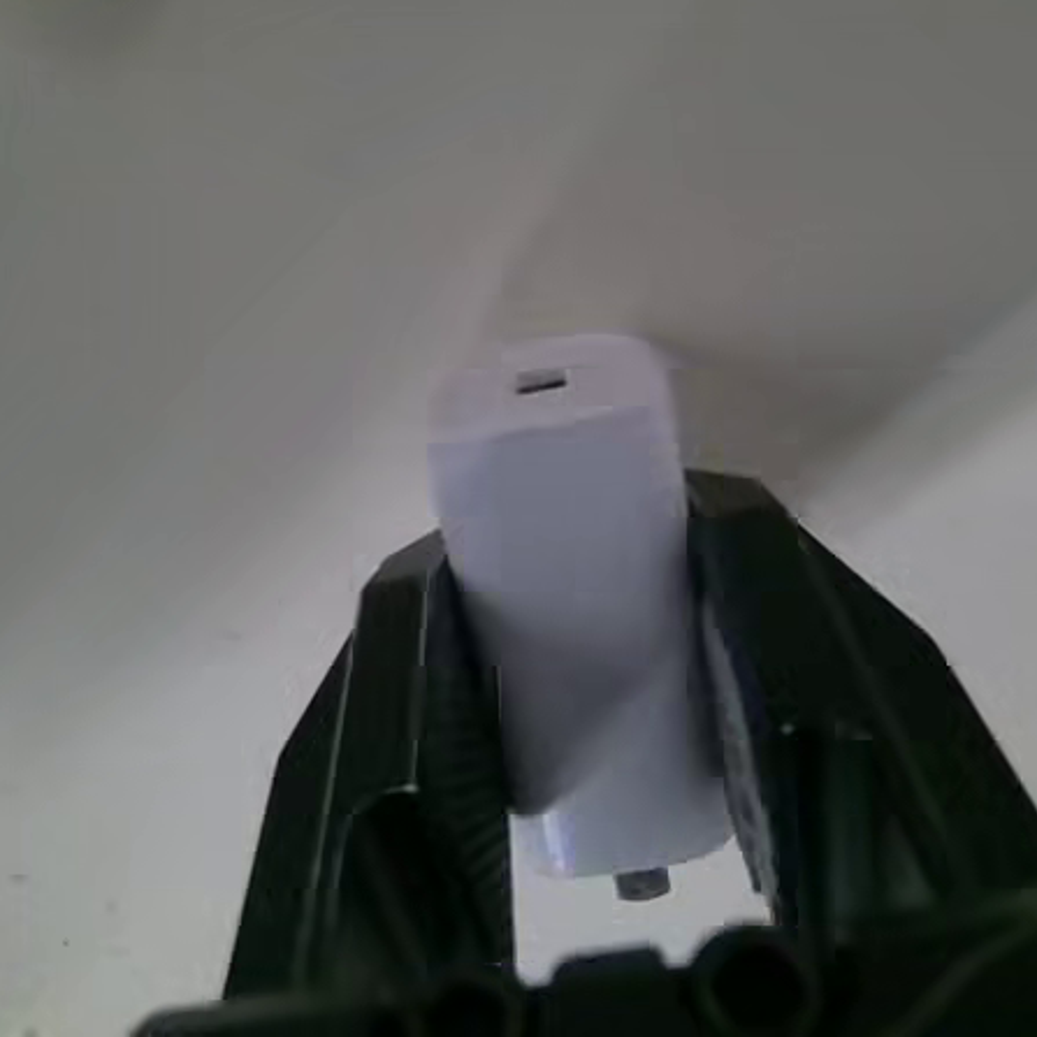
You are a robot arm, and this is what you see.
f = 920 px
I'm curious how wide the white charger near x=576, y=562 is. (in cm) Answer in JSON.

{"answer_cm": 1.9}

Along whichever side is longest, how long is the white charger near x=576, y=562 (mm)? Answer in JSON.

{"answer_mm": 51}

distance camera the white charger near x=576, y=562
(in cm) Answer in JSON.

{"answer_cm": 7.8}

